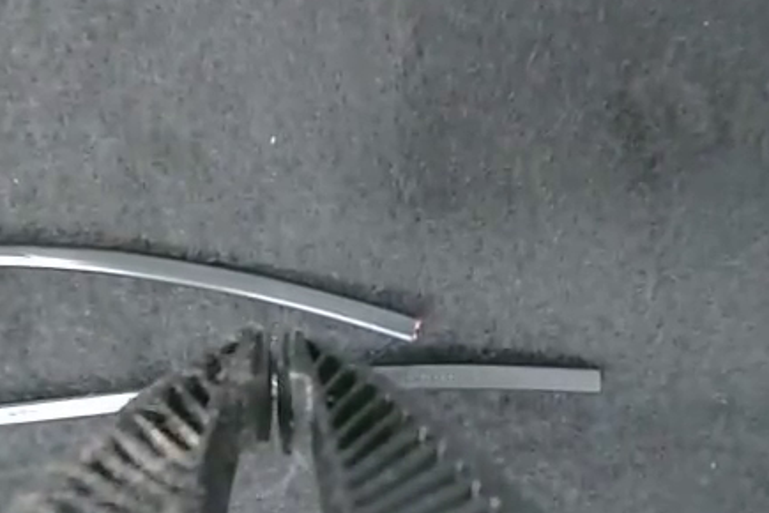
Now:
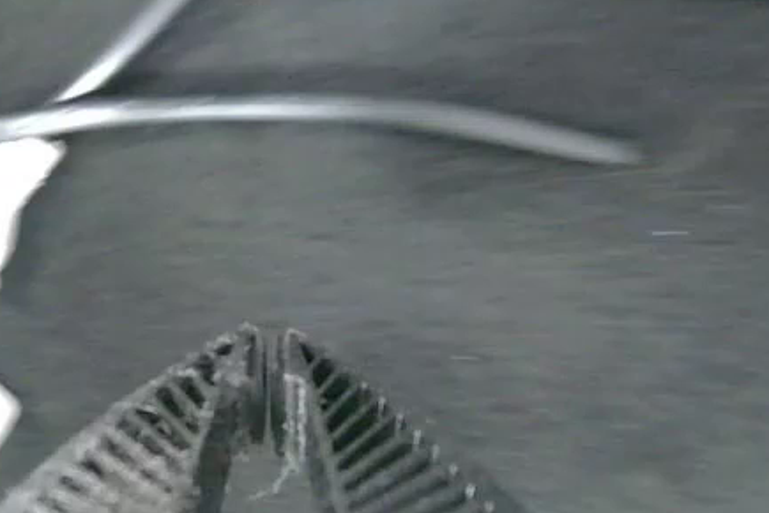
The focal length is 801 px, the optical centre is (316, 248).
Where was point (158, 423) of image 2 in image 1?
on the gripper
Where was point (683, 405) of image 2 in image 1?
out of view
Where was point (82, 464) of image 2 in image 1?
on the gripper
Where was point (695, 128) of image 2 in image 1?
hidden
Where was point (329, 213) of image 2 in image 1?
out of view
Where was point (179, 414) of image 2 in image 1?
on the gripper
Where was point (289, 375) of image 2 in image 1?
moved
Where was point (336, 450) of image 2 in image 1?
on the gripper
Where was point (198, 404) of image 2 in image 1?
on the gripper
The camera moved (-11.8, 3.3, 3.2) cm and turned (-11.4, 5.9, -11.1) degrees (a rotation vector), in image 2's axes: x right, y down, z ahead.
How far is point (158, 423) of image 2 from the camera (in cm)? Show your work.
In image 1: it moves with the camera, so can't triangulate
Depth ≈ 10.4 cm
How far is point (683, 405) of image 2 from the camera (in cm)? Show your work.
In image 1: out of view, so can't triangulate
Depth ≈ 17.1 cm
